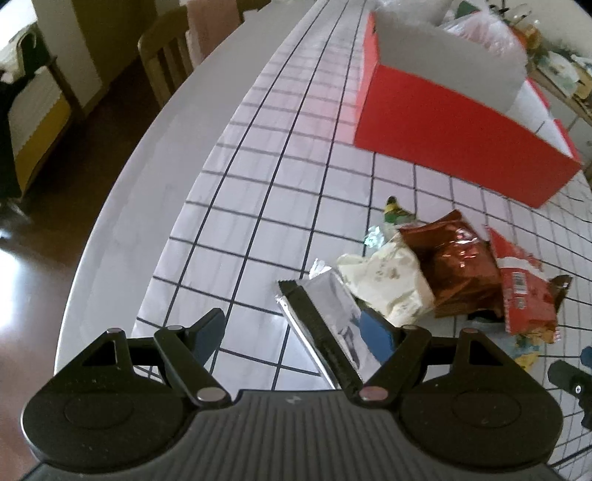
What's the camera depth reading for pixel (x=409, y=237)?
around 7.9 inches
Please estimate how far pixel (x=160, y=183) lies from pixel (x=299, y=214).
around 5.7 inches
please estimate depth for pixel (x=299, y=214)
around 9.6 inches
checking depth order, pixel (x=116, y=220) or pixel (x=320, y=291) nearer the camera?
pixel (x=320, y=291)
